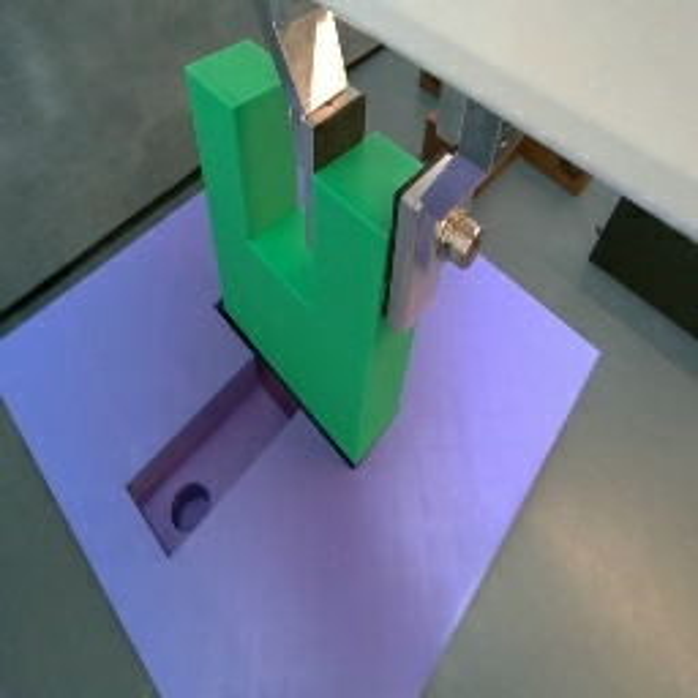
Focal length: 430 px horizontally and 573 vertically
### How much more distant from the viewpoint is the spot at pixel column 233, row 606 than the spot at pixel column 323, row 235?
[1] 5.2 cm [2] 2.6 cm
2

### What is the depth value of the spot at pixel column 55, row 107?
[1] 51.4 cm [2] 29.6 cm
2

### the spot at pixel column 549, row 513 further than 60 cm from cam
[1] Yes [2] No
2

### Now find how far the spot at pixel column 462, row 464 is from the spot at pixel column 369, row 241.
[1] 21.6 cm [2] 10.7 cm
2

### How far is it from the spot at pixel column 55, row 107 over to the spot at pixel column 557, row 85?
[1] 52.5 cm [2] 80.3 cm [3] 34.4 cm
3

### Using depth, how far is the spot at pixel column 233, row 606 from the spot at pixel column 323, row 235?
[1] 2.8 cm [2] 11.4 cm [3] 1.4 cm [4] 5.6 cm
2

### Along the camera's viewing axis, how much farther is the spot at pixel column 369, row 241 than the spot at pixel column 557, row 85?
[1] 3.9 cm [2] 6.4 cm
2

